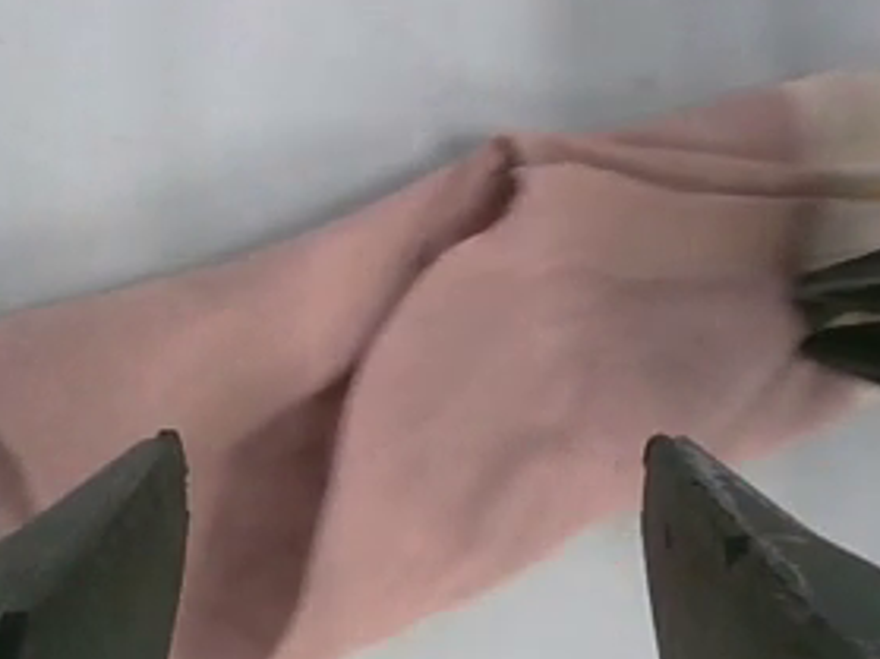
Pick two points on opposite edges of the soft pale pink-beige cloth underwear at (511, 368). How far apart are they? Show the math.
Real size ~ 8.5 cm
Opposite edges: (442, 171), (570, 534)
Size in pixels = sqrt((570 - 442)**2 + (534 - 171)**2) = 385 px
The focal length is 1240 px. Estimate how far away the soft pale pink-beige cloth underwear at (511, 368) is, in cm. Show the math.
Distance from the camera = focal length * real size / size in pixels = 1240 * 8.5 / 385 = 27.4 cm
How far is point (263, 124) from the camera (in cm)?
25.6
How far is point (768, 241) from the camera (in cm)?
30.9
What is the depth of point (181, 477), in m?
0.15
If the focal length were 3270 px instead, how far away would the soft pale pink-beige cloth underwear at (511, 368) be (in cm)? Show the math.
Distance from the camera = focal length * real size / size in pixels = 3270 * 8.5 / 385 = 72.2 cm
